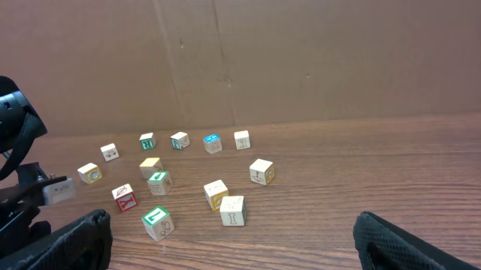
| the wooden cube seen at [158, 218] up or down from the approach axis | down |
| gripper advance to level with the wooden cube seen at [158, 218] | 7.1 in |
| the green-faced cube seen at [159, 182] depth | 16.4 in |
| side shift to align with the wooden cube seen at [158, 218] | 4.4 in to the left |
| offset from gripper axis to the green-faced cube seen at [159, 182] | 5.4 in to the left; 7.0 in down |
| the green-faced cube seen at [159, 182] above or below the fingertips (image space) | above |
